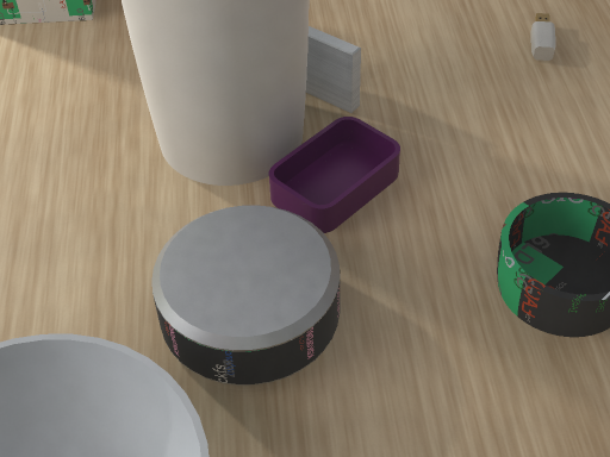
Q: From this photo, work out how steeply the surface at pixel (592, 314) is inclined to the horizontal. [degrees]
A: 88°.
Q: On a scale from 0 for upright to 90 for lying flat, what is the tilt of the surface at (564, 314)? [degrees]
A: 3°.
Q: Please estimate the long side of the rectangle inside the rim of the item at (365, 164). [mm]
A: 61mm.
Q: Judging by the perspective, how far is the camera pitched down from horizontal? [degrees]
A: 47°.
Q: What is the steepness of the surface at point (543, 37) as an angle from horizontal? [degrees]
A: 3°.
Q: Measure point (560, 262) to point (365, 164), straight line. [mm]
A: 118mm.
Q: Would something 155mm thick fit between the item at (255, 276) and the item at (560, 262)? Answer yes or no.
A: No.
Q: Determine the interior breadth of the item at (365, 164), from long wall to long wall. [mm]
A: 38mm.
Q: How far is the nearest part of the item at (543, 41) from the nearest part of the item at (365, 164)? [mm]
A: 128mm.
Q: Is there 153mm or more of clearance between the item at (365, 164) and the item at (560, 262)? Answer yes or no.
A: No.
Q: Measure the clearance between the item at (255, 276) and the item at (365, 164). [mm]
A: 18mm.
